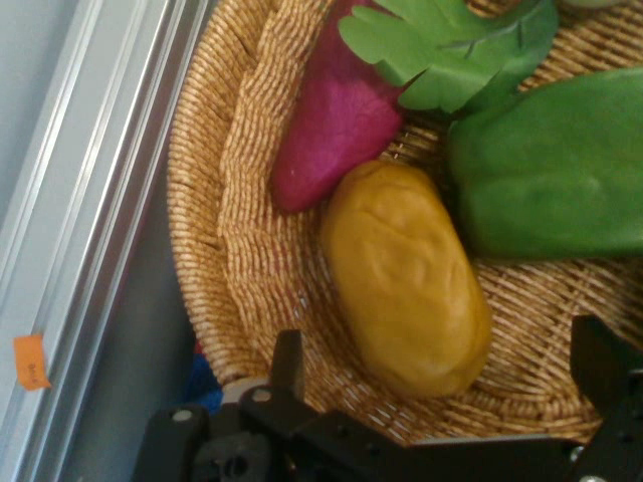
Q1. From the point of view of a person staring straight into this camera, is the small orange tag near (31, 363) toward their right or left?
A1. right

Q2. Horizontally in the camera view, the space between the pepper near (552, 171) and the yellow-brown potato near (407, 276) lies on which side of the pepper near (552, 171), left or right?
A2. left

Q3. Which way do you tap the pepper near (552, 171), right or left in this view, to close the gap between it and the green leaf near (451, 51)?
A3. left

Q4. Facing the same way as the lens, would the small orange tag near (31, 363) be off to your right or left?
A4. left

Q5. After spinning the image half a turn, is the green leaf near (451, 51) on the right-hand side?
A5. no

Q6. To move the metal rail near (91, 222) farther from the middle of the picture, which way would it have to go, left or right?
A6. left

